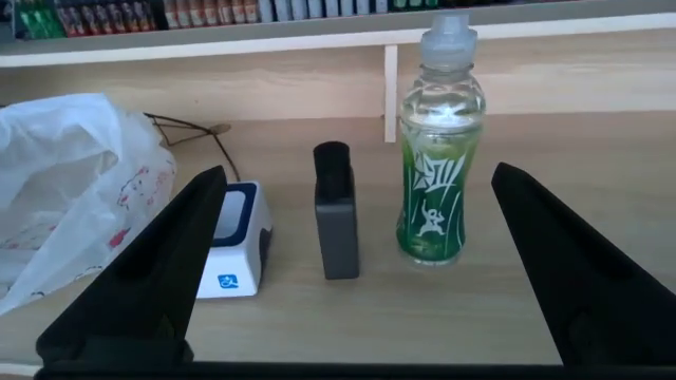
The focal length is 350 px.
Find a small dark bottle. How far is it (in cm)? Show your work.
Position in the image: (334, 186)
Edges: (316, 211), (355, 209)
Apparent size = √((355 - 316)² + (211 - 209)²) = 39 px
Actual size ≈ 3.3 cm
Depth = focal length × actual size / apparent size = 350 × 3.3 / 39 = 29.6 cm
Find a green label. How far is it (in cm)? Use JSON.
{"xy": [437, 158], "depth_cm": 28.4}
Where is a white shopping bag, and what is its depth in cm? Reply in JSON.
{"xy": [88, 172], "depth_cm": 57.1}
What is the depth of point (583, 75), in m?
0.56
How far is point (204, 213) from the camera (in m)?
0.10
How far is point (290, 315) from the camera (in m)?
0.33
